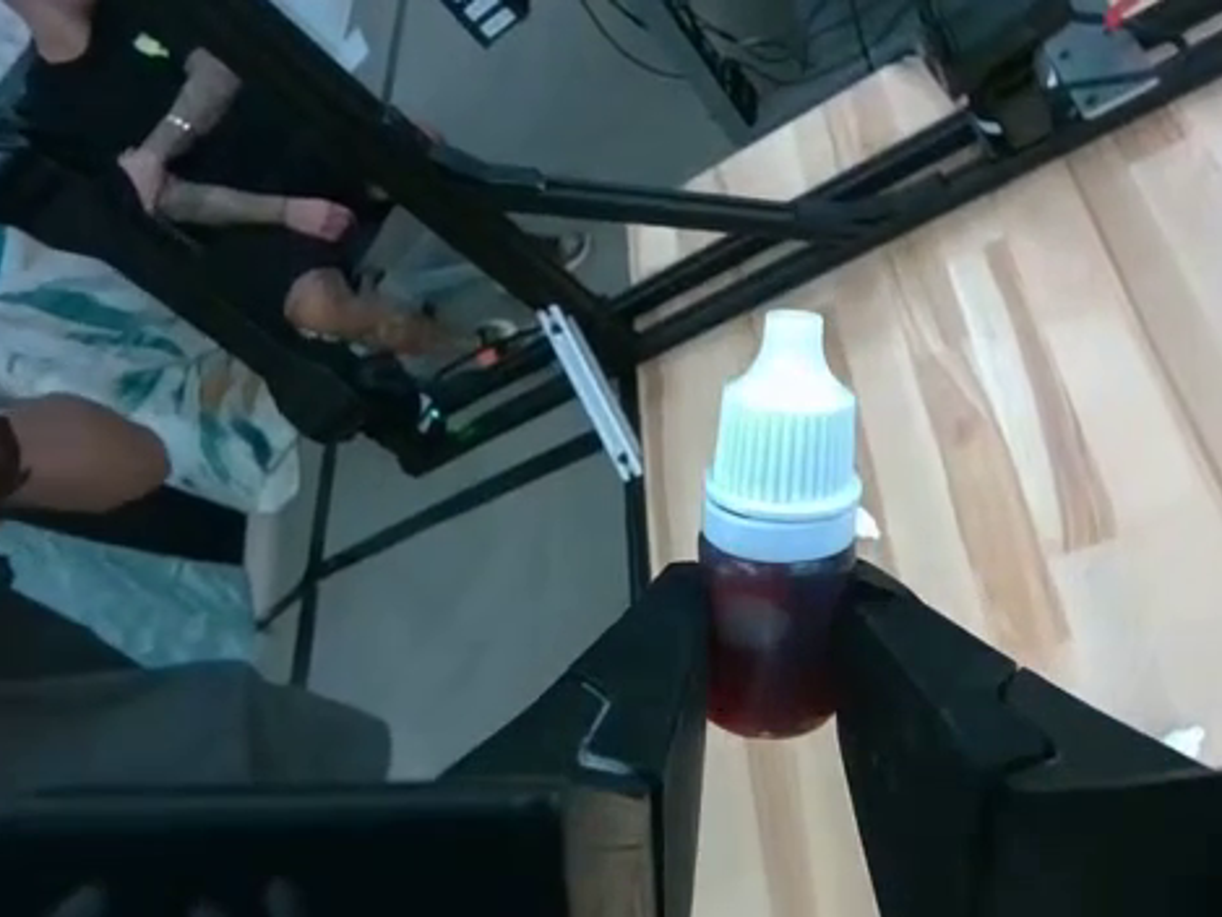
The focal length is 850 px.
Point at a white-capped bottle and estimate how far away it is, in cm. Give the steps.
Location: (785, 485)
Edge pixels: (761, 737), (799, 314)
Size in the image = sqrt((799 - 761)**2 + (737 - 314)**2) = 425 px
Real size ~ 4.8 cm
Distance from the camera = focal length * real size / size in the image = 850 * 4.8 / 425 = 9.6 cm
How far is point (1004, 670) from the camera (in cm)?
7.7
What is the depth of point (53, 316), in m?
2.33
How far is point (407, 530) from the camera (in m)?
2.29
